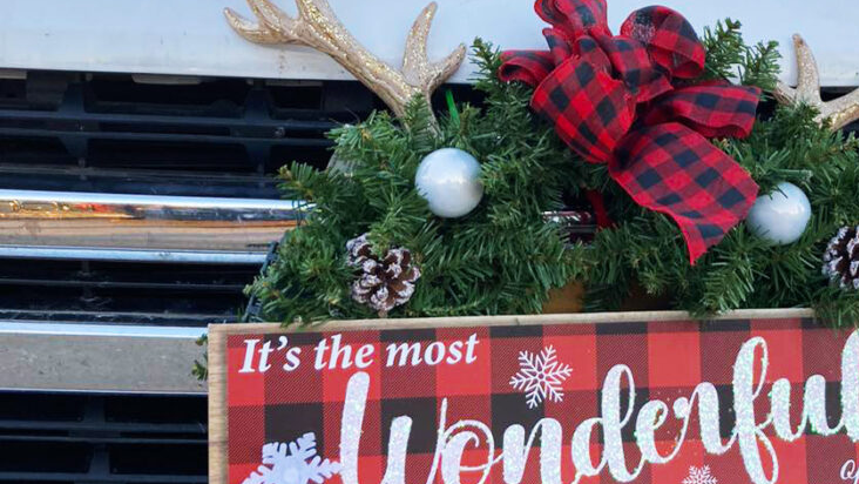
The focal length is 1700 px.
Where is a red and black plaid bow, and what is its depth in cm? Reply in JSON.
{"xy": [643, 109], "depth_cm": 130.7}
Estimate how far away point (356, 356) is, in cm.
126.9
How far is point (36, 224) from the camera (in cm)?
137.5
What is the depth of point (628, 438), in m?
1.307
